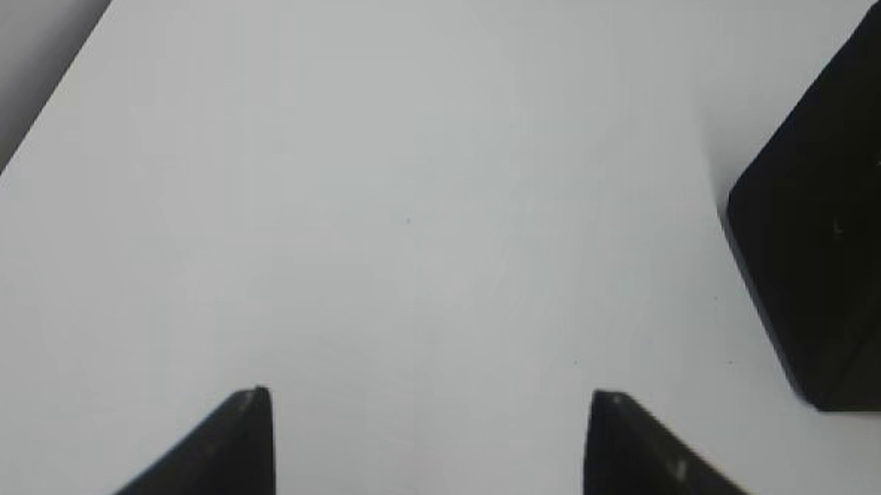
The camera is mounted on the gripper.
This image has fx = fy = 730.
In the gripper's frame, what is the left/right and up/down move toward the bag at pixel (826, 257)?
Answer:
Aligning the claw with the bag at pixel (826, 257) in the gripper's frame takes 0.196 metres to the right and 0.060 metres down.
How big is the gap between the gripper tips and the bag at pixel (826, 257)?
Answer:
The straight-line distance between the gripper tips and the bag at pixel (826, 257) is 0.311 metres.
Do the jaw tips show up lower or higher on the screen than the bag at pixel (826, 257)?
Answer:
The jaw tips are lower in the camera image.
